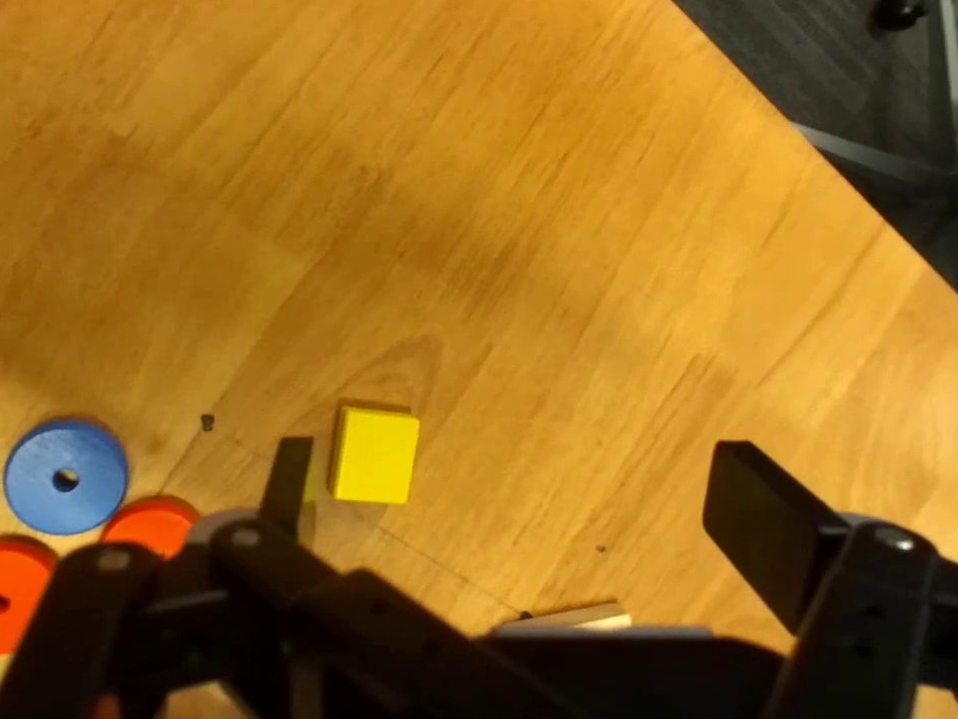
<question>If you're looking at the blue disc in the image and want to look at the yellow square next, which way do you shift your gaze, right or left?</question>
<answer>right</answer>
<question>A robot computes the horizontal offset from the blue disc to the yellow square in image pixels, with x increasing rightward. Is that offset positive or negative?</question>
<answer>positive</answer>
